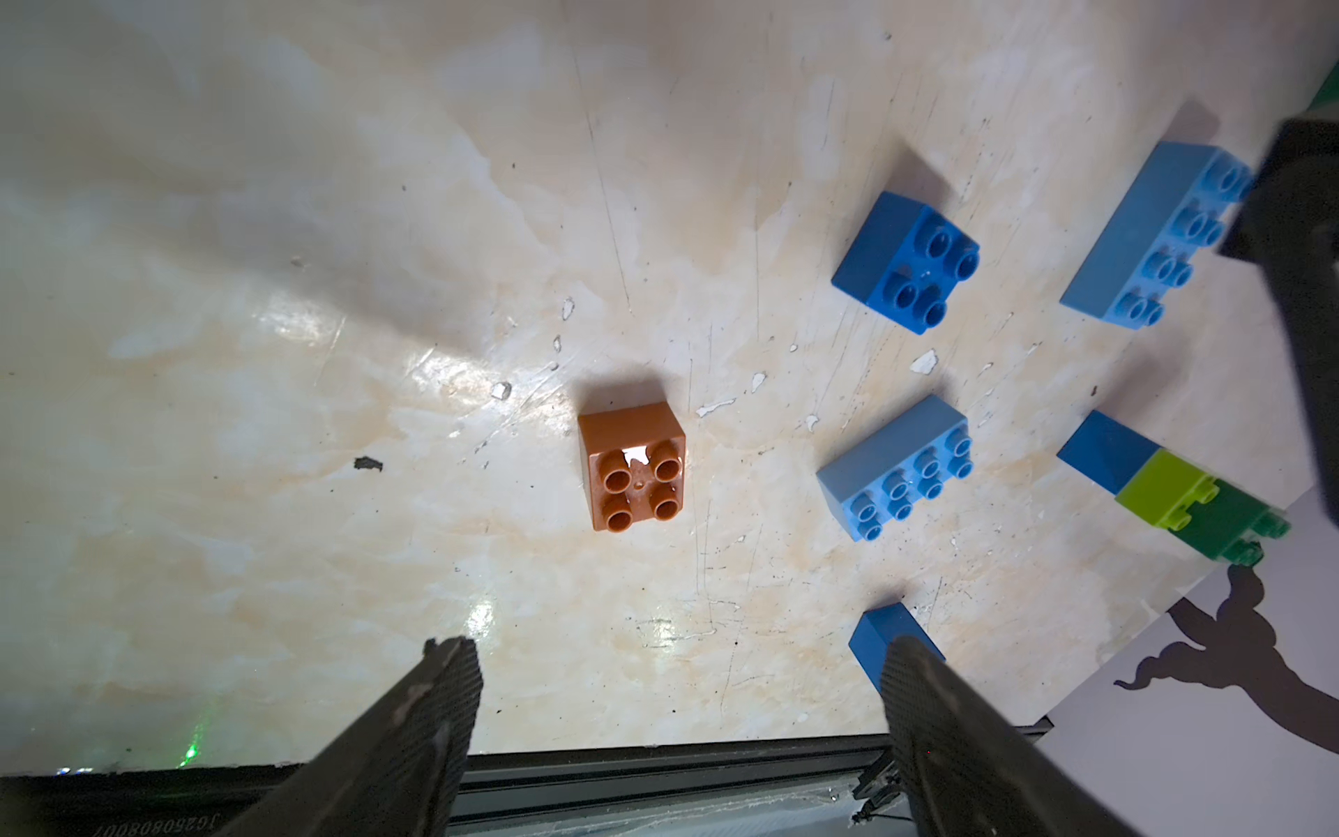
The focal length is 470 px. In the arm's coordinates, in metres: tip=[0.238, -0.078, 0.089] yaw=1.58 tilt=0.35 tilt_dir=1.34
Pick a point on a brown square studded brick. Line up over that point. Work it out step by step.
Brown square studded brick: pixel (634, 448)
Where the gripper would land: (611, 483)
Error right in the image ≈ 0.009 m
Error up in the image ≈ 0.007 m
Image right, in the arm's axes = (cos(yaw), sin(yaw)) = (cos(1.58), sin(1.58)) = (-0.009, 1.000)
Image up, in the arm's axes = (-sin(yaw), cos(yaw)) = (-1.000, -0.009)
Move = error right · image right + error up · image up = 0.009 · (-0.009, 1.000) + 0.007 · (-1.000, -0.009) = (-0.007, 0.009) m
New position = tip + move = (0.238, -0.078) + (-0.007, 0.009) = (0.231, -0.069) m
Length of the move = √((-0.007)² + 0.009²) = 0.011 m
Already lined up (within 0.02 m)? 0.011 < 0.02, so yes
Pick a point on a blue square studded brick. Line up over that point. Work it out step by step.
Blue square studded brick: pixel (909, 259)
Where the gripper would land: (611, 483)
Error right in the image ≈ 0.097 m
Error up in the image ≈ 0.053 m
Image right, in the arm's axes = (cos(yaw), sin(yaw)) = (cos(1.58), sin(1.58)) = (-0.009, 1.000)
Image up, in the arm's axes = (-sin(yaw), cos(yaw)) = (-1.000, -0.009)
Move = error right · image right + error up · image up = 0.097 · (-0.009, 1.000) + 0.053 · (-1.000, -0.009) = (-0.054, 0.097) m
New position = tip + move = (0.238, -0.078) + (-0.054, 0.097) = (0.184, 0.019) m
Length of the move = √((-0.054)² + 0.097²) = 0.111 m
Already lined up (within 0.02 m)? 0.111 ≥ 0.02, so no
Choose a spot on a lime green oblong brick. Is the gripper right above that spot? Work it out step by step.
Lime green oblong brick: pixel (1169, 483)
Where the gripper would land: (611, 483)
Error right in the image ≈ 0.260 m
Error up in the image ≈ -0.056 m
Image right, in the arm's axes = (cos(yaw), sin(yaw)) = (cos(1.58), sin(1.58)) = (-0.009, 1.000)
Image up, in the arm's axes = (-sin(yaw), cos(yaw)) = (-1.000, -0.009)
Move = error right · image right + error up · image up = 0.260 · (-0.009, 1.000) + (-0.056) · (-1.000, -0.009) = (0.054, 0.261) m
New position = tip + move = (0.238, -0.078) + (0.054, 0.261) = (0.292, 0.183) m
Length of the move = √(0.054² + 0.261²) = 0.267 m
Lined up (within 0.02 m)? 0.267 ≥ 0.02, so no
